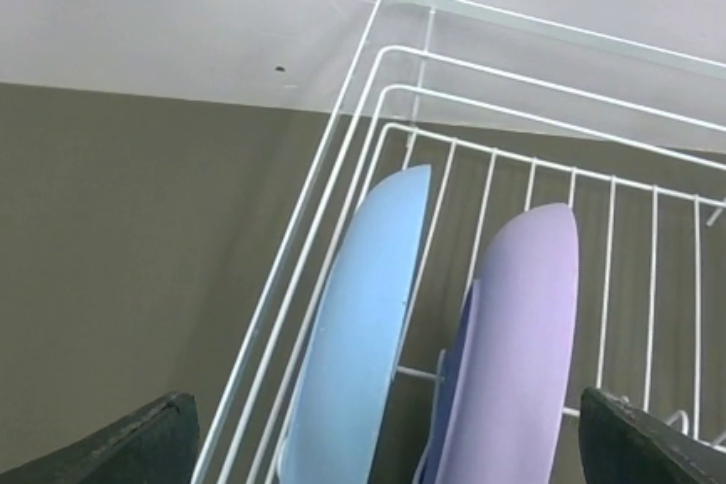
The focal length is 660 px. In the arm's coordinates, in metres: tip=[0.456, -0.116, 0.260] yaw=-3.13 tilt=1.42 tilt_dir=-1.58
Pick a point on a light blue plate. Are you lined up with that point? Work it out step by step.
Light blue plate: at (347, 406)
Where the gripper would land if lowered straight down: (364, 480)
Offset right in the image: about -0.007 m
Offset up in the image: about 0.020 m
Image right, in the arm's axes = (cos(yaw), sin(yaw)) = (cos(-3.13), sin(-3.13)) = (-1.000, -0.012)
Image up, in the arm's axes = (-sin(yaw), cos(yaw)) = (0.012, -1.000)
Move = offset right * image right + offset up * image up = -0.007 * (-1.000, -0.012) + 0.020 * (0.012, -1.000) = (0.007, -0.020) m
Target = tip + move = (0.456, -0.116) + (0.007, -0.020) = (0.463, -0.136) m
Distance to move = sqrt(0.007^2 + (-0.020)^2) = 0.021 m
Lined up (within 0.02 m)? 0.021 >= 0.02, so no
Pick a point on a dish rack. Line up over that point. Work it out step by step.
Dish rack: at (591, 37)
Where the gripper would land if lowered straight down: (364, 480)
Offset right in the image: about 0.152 m
Offset up in the image: about 0.329 m
Image right, in the arm's axes = (cos(yaw), sin(yaw)) = (cos(-3.13), sin(-3.13)) = (-1.000, -0.012)
Image up, in the arm's axes = (-sin(yaw), cos(yaw)) = (0.012, -1.000)
Move = offset right * image right + offset up * image up = 0.152 * (-1.000, -0.012) + 0.329 * (0.012, -1.000) = (-0.148, -0.331) m
Target = tip + move = (0.456, -0.116) + (-0.148, -0.331) = (0.308, -0.447) m
Distance to move = sqrt((-0.148)^2 + (-0.331)^2) = 0.363 m
Lined up already (within 0.02 m)? 0.363 >= 0.02, so no
